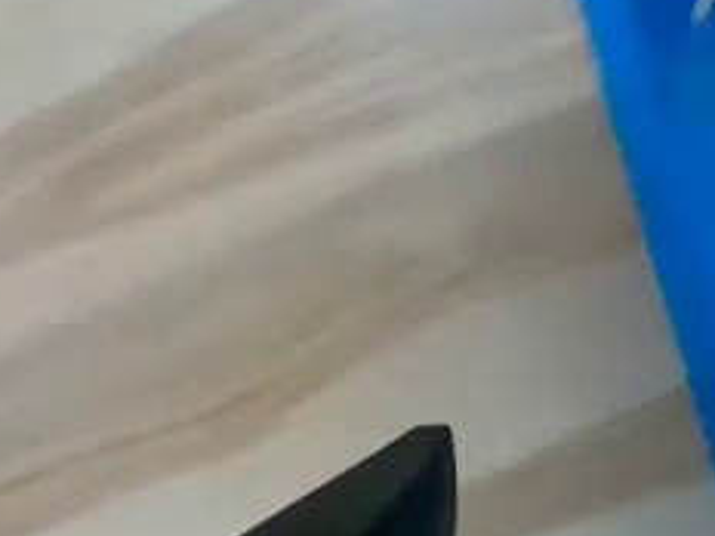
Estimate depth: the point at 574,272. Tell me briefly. Depth: 0.156 m.
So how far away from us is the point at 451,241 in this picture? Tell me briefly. About 0.159 m from the camera.
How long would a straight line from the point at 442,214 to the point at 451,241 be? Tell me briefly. ~0.005 m
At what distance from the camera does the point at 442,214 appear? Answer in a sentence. I'd estimate 0.159 m.
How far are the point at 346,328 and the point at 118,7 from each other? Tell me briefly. Close to 0.060 m.
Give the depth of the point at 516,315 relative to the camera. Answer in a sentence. The camera is 0.158 m from the point at 516,315.
